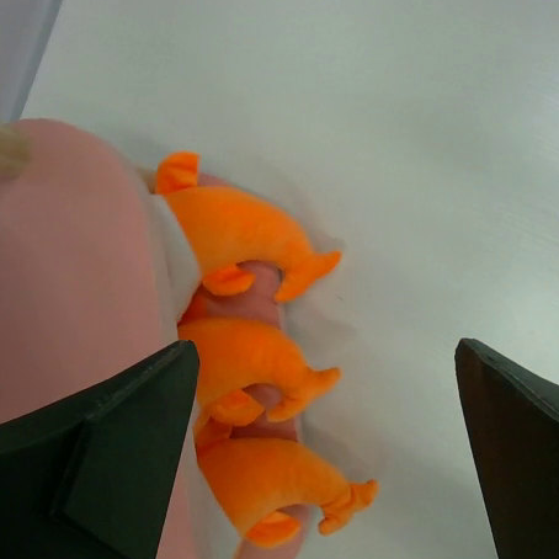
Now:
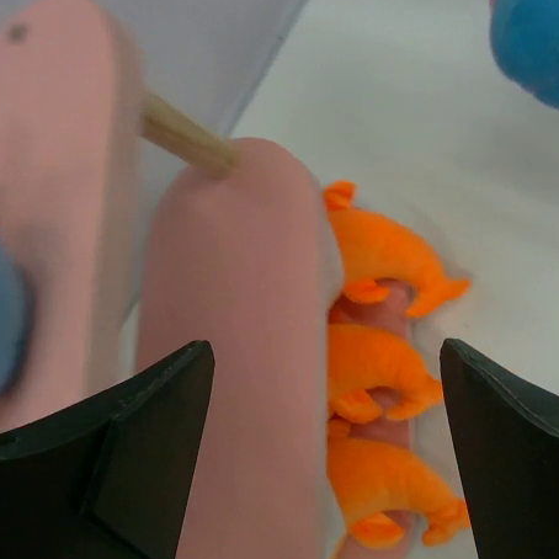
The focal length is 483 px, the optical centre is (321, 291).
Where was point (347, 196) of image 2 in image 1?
[191, 169]
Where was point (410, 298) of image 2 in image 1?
[279, 280]
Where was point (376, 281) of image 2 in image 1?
[237, 265]
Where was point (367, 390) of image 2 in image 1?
[244, 389]
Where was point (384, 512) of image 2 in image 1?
[278, 510]
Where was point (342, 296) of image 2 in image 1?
[201, 288]
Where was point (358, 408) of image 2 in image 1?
[237, 410]
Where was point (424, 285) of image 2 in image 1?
[292, 264]
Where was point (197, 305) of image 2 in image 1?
[15, 345]
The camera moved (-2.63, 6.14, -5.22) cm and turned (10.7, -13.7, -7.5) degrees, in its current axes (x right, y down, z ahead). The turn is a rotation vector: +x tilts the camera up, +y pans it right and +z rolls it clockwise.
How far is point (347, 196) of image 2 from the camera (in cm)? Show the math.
In image 1: (191, 169)
Lens distortion: small
With the camera's turn undone = (191, 169) rotated by (-10.7, 13.7, 7.5) degrees = (322, 257)
Disparity in y = 257 - 196 = 61 px
Pixels from centre = 257 - 291 = -34 px
Depth = (focal length · move down - pixels from centre · move ahead) / disparity = (483 · 6.14 - (-34) · (-5.22)) / 61 = (2965.62 - 177.48) / 61 = 2788.14 / 61 = 45.7 cm
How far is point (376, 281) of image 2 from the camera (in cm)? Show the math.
In image 1: (237, 265)
Lens distortion: small
With the camera's turn undone = (237, 265) rotated by (-10.7, 13.7, 7.5) degrees = (351, 352)
Disparity in y = 352 - 281 = 71 px
Pixels from centre = 352 - 291 = 61 px
Depth = (focal length · move down - pixels from centre · move ahead) / disparity = (483 · 6.14 - 61 · (-5.22)) / 71 = (2965.62 - (-318.42)) / 71 = 3284.04 / 71 = 46.3 cm
